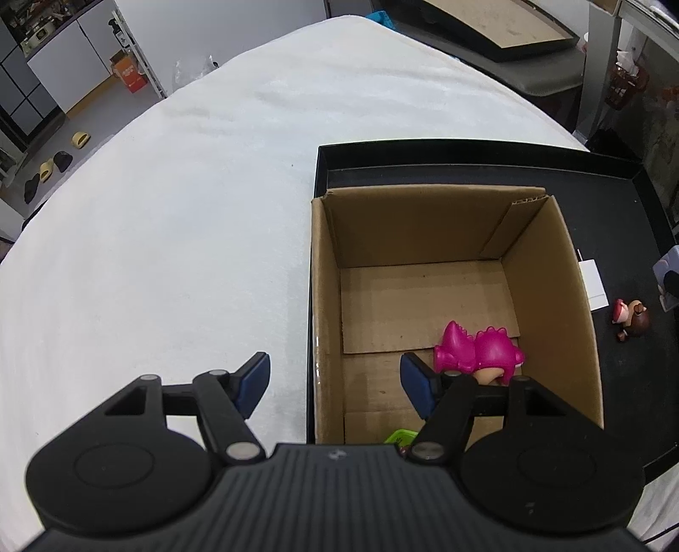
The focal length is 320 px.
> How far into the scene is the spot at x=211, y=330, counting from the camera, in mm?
267 mm
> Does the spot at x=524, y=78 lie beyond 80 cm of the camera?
no
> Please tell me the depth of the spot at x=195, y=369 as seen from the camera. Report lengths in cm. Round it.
25 cm
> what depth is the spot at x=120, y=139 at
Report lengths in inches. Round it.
17 in
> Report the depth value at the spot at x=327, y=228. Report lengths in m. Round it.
0.19 m
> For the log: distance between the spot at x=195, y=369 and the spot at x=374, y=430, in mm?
162 mm
